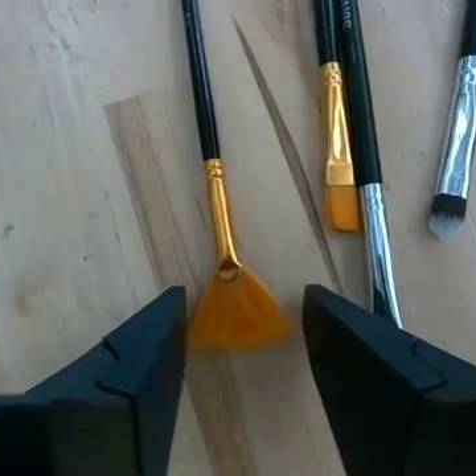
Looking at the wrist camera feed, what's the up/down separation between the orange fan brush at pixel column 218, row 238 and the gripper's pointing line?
up by 1.6 centimetres
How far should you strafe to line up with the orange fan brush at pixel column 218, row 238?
left by 0.9 centimetres
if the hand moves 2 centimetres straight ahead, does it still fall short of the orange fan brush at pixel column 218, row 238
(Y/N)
N
